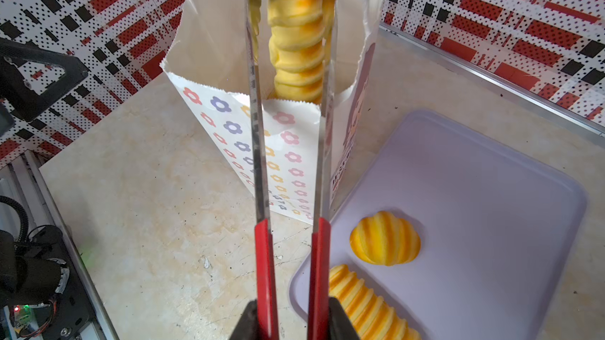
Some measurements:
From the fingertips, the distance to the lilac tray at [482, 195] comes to 38.8 cm.
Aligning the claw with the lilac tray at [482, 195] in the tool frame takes 28.6 cm to the right and 9.0 cm down.
